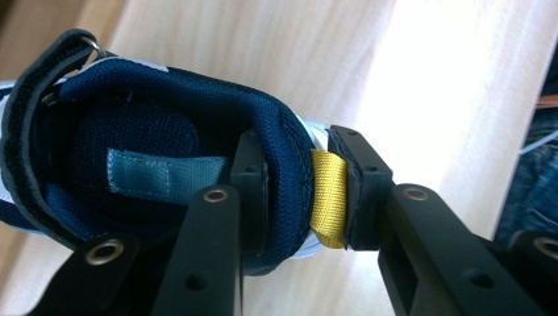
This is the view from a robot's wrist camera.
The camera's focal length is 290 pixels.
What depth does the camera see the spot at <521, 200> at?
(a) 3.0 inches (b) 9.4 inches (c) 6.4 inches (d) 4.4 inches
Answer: (b)
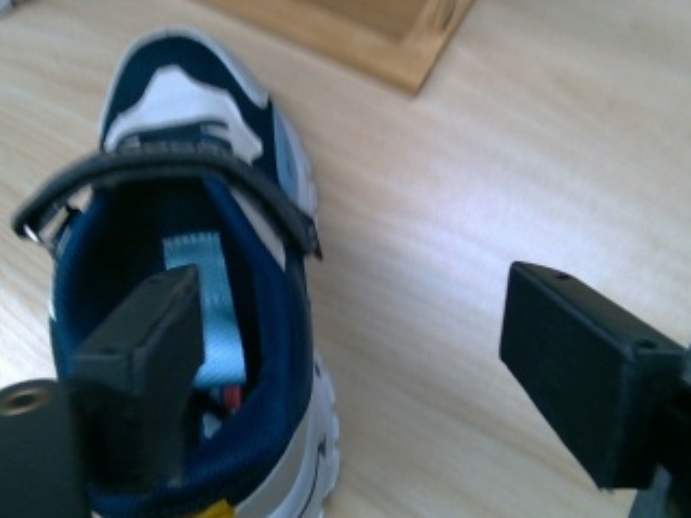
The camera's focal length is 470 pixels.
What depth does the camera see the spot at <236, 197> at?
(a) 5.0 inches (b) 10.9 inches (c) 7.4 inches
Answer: (a)
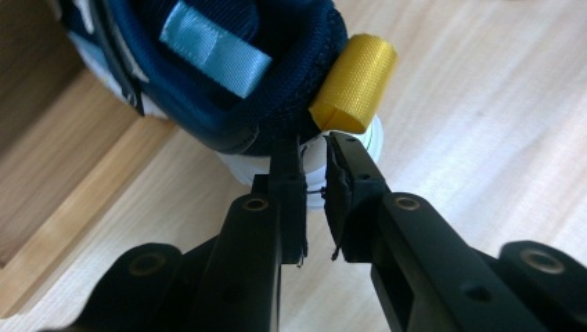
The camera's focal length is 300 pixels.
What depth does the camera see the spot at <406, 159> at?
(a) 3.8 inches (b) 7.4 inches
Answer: (b)
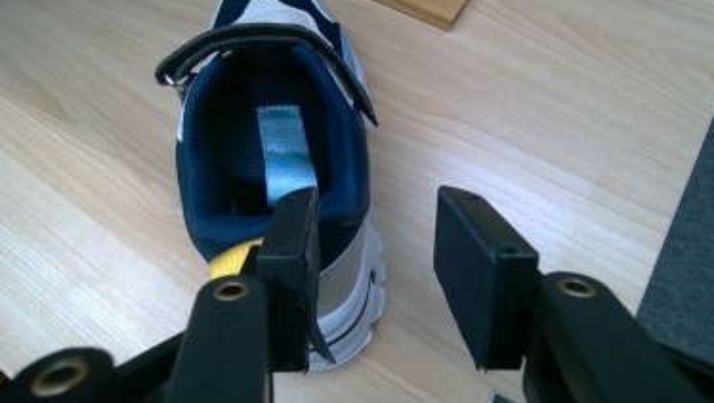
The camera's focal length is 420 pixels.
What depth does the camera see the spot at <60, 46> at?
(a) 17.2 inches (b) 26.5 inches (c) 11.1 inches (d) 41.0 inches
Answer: (c)
